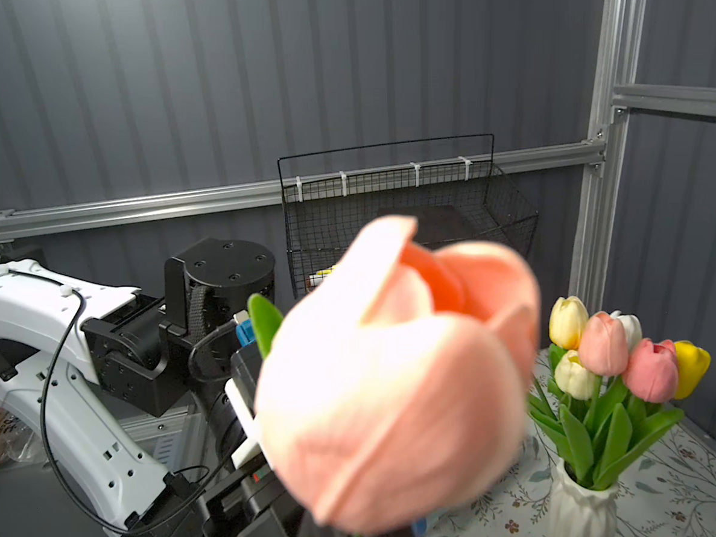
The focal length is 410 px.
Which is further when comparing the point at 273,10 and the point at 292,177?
the point at 292,177

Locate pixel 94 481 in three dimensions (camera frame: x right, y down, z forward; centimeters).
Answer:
(-26.1, 19.4, 42.3)

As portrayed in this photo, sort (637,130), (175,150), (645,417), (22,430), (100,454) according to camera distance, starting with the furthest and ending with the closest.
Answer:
(22,430), (637,130), (175,150), (100,454), (645,417)

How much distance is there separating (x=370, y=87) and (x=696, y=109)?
458mm

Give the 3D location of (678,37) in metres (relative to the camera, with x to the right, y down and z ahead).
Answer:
(0.459, -0.309, 0.549)

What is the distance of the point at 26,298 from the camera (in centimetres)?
34.7

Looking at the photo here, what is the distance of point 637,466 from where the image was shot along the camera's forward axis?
1.988 feet

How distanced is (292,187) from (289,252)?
0.122 meters

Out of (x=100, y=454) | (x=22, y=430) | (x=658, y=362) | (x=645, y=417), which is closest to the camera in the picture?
(x=658, y=362)

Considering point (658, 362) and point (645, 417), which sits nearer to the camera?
point (658, 362)

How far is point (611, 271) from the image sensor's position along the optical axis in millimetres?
771

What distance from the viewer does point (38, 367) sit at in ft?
1.405

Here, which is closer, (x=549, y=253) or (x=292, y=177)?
(x=292, y=177)

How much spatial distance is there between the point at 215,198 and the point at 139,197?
0.116 m

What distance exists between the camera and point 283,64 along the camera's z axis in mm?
582

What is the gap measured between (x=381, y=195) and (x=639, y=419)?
1.488ft

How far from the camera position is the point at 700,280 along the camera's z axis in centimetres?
59.8

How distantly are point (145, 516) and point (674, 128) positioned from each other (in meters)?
0.830

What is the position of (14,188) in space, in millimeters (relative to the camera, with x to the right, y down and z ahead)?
(-502, -111, 590)

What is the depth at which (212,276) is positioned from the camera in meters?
0.245

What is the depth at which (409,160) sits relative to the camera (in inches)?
26.50

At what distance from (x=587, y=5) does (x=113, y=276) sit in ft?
2.850

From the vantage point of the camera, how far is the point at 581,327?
368mm
